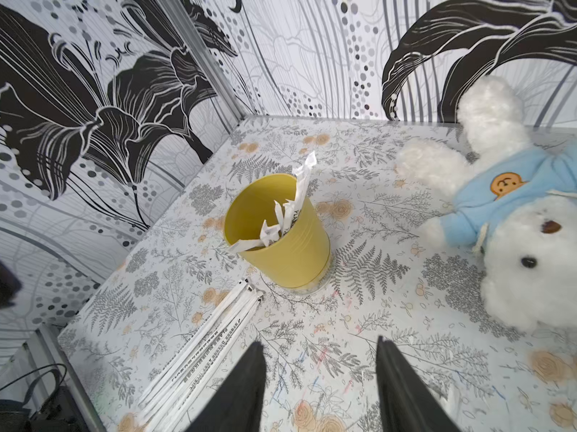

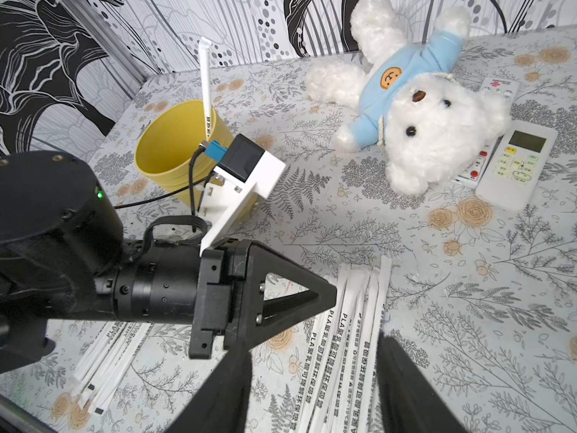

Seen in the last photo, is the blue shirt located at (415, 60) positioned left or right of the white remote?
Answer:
left
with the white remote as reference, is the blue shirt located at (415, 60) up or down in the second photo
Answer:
up
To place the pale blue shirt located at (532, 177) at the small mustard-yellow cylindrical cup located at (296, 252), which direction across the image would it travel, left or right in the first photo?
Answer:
left
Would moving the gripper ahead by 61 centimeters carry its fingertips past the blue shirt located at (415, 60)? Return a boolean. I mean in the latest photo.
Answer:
true
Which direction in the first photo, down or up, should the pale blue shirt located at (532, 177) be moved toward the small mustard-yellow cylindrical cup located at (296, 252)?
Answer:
down
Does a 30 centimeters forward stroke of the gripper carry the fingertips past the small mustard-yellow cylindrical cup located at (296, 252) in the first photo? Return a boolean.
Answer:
true
